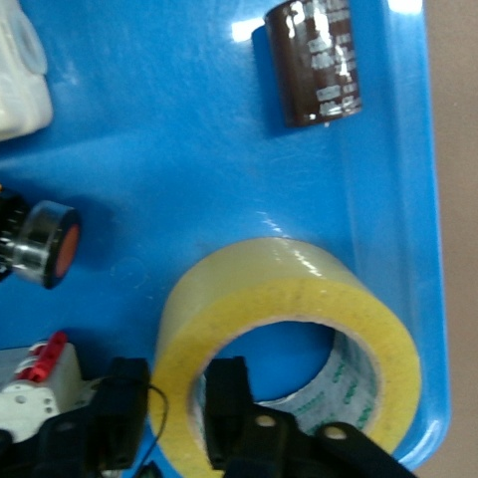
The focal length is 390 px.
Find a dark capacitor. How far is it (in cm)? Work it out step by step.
Location: (315, 62)
Edge pixels: (276, 67), (353, 52)
Size in the image = sqrt((353 - 276)**2 + (67 - 52)**2) = 78 px
Actual size ~ 2.7 cm
Depth = focal length * actual size / size in the image = 390 * 2.7 / 78 = 13.5 cm
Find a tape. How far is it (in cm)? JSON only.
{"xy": [299, 299], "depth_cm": 13.7}
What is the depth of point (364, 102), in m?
0.149
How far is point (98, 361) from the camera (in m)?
0.199
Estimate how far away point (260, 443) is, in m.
0.093
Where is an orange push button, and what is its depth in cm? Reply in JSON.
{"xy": [41, 244], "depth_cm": 14.6}
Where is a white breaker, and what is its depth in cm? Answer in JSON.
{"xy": [5, 393], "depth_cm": 16.1}
